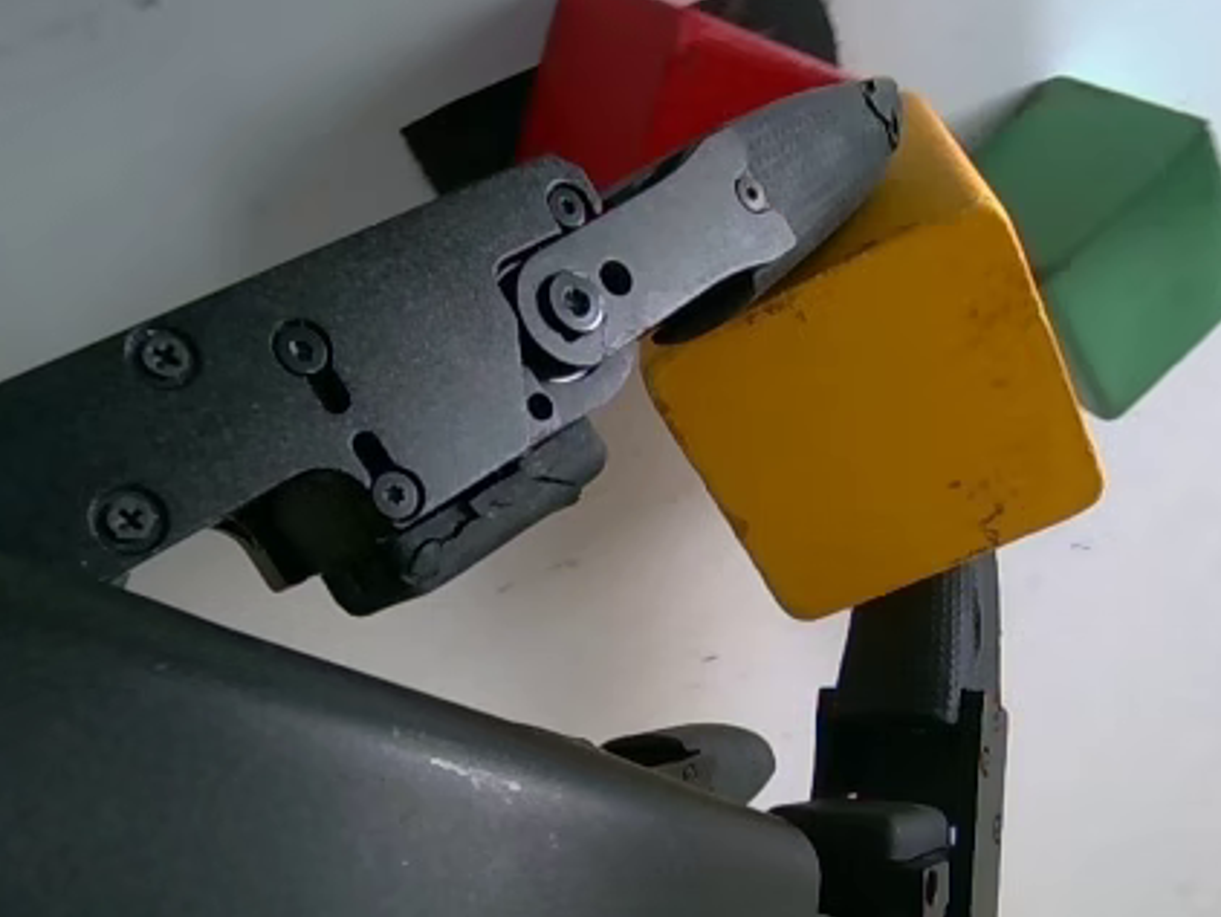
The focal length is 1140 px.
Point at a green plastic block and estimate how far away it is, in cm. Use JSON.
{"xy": [1109, 180], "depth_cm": 21.1}
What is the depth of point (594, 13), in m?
0.177
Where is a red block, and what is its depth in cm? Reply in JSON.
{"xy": [646, 73], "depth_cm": 16.1}
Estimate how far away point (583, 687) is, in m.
0.273
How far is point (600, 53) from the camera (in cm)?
17.3
